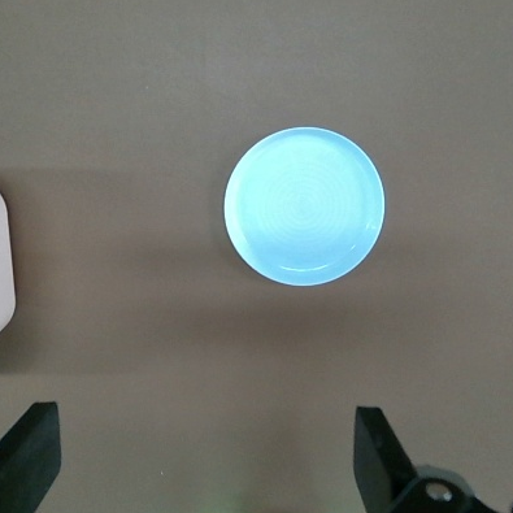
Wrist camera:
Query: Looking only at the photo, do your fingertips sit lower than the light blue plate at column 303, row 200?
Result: yes
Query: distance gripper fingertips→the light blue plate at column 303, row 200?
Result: ~44.6cm
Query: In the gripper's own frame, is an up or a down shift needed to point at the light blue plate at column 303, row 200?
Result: up
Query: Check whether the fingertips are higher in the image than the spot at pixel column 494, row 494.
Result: yes
